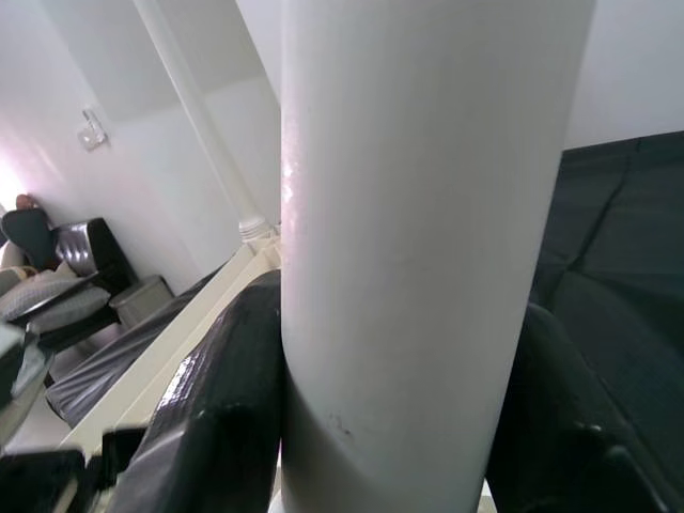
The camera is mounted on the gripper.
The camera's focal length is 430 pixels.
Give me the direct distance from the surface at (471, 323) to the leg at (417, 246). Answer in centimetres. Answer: 1.2 cm
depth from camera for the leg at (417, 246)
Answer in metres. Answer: 0.053 m
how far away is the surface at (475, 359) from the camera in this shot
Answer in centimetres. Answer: 5.7 cm
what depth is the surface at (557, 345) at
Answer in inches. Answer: 2.5 in
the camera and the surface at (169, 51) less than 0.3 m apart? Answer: no
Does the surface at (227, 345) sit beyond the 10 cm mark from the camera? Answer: no
